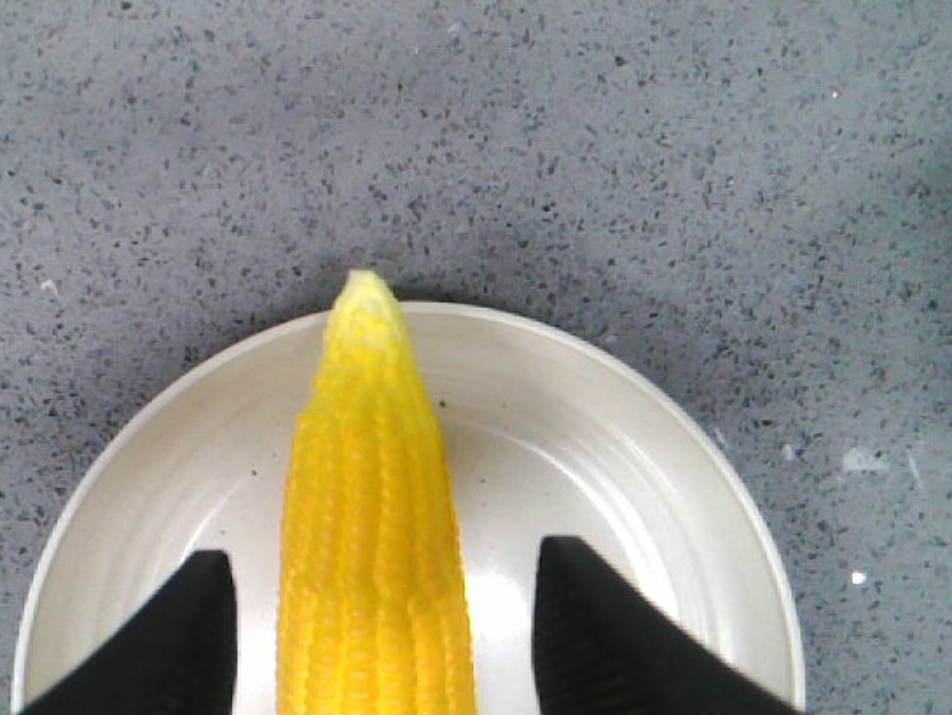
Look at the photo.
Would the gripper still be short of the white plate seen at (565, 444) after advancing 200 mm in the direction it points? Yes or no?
No.
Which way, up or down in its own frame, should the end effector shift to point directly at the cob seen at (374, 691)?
Move down.
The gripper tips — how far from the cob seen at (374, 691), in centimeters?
That's about 6.7 cm.
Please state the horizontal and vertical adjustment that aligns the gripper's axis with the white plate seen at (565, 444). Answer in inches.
Go 2.0 in right and 1.2 in down.
